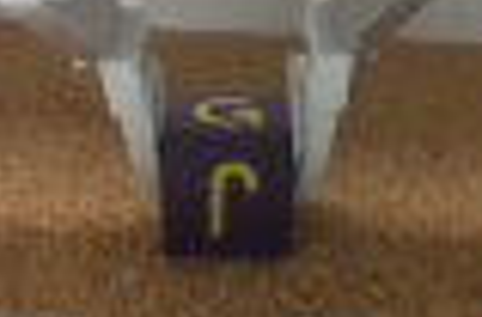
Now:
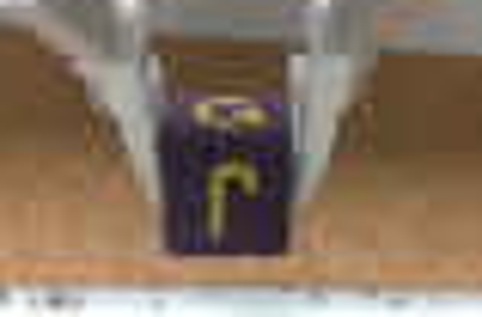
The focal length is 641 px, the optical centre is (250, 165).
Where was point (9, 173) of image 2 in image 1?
[15, 166]
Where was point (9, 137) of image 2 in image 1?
[27, 123]
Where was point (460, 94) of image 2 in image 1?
out of view
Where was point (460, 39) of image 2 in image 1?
out of view
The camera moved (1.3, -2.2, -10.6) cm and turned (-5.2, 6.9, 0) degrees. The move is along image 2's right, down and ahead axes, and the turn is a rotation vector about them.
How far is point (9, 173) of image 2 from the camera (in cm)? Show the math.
In image 1: (15, 166)
Lens distortion: small
Without the rotation = (15, 166) rotated by (5.2, -6.9, 0) degrees = (-78, 106)
Parallax in x = -78 − 9 = -87 px
Pixels from centre = -78 − 250 = -328 px
Depth = (focal length × move right − pixels from centre × move ahead) ÷ parallax = (641 × 1.3 − (-328) × (-10.6)) ÷ (-87) = (833.3 − 3476.8) ÷ (-87) = -2643.5 ÷ (-87) = 30.4 cm
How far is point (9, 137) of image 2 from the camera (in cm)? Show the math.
In image 1: (27, 123)
Lens distortion: small
Without the rotation = (27, 123) rotated by (5.2, -6.9, 0) degrees = (-67, 60)
Parallax in y = 60 − 137 = -77 px
Pixels from centre = 60 − 165 = -105 px
Depth = (focal length × move down − pixels from centre × move ahead) ÷ parallax = (641 × (-2.2) − (-105) × (-10.6)) ÷ (-77) = (-1410.2 − 1113) ÷ (-77) = -2523.2 ÷ (-77) = 32.8 cm
